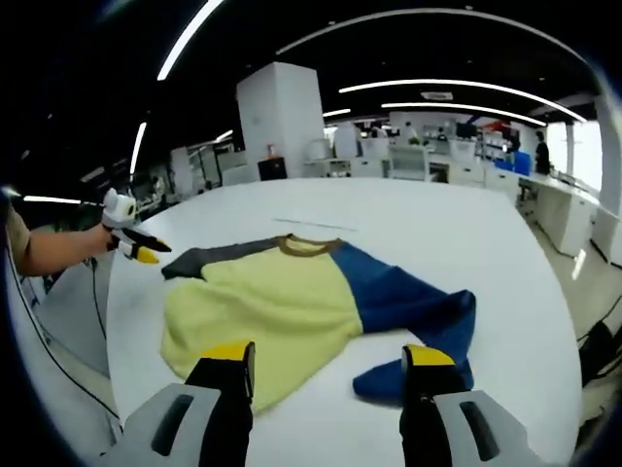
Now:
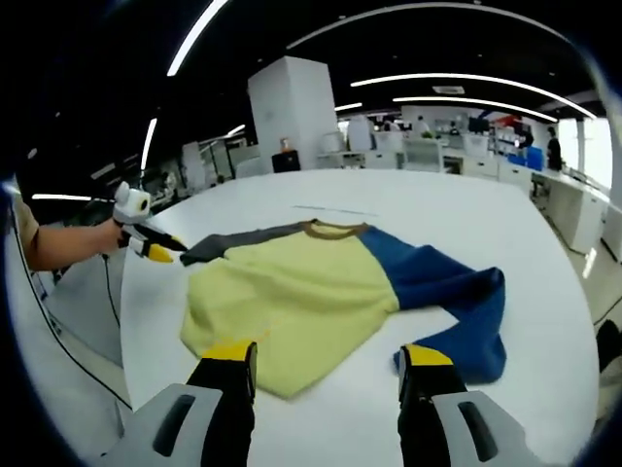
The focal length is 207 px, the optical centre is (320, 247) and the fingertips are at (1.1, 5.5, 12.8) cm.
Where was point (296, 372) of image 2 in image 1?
[260, 392]
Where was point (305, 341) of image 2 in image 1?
[270, 362]
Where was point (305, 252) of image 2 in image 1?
[278, 270]
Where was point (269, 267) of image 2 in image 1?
[241, 286]
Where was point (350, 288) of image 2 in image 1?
[317, 309]
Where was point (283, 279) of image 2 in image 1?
[253, 300]
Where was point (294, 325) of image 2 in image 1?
[261, 346]
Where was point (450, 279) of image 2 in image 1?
[418, 302]
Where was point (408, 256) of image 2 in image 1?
[377, 276]
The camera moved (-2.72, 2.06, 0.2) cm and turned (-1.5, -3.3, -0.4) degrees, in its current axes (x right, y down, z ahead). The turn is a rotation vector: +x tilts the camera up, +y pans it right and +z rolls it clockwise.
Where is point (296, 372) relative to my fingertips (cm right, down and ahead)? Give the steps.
Match in image 1: (260, 392)
Lens distortion: too large to triangulate
Estimated depth ≈ 16.3 cm
Right of the camera ≈ -2.1 cm
Down from the camera ≈ 11.4 cm
From the fingertips = (right, down, depth) - fingertips = (-2.1, 11.4, 16.3) - (1.1, 5.5, 12.8) = (-3.2, 5.9, 3.5) cm
Would the fingertips close on that exact spot? no
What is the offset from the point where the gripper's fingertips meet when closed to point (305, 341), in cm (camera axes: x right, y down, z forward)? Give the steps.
Match in image 1: (270, 362)
Lens distortion: too large to triangulate
Estimated depth ≈ 19.3 cm
Right of the camera ≈ -1.5 cm
Down from the camera ≈ 9.4 cm
From the fingertips = (right, down, depth) - fingertips = (-1.5, 9.4, 19.3) - (1.1, 5.5, 12.8) = (-2.6, 3.9, 6.5) cm
Would the fingertips close on that exact spot? no
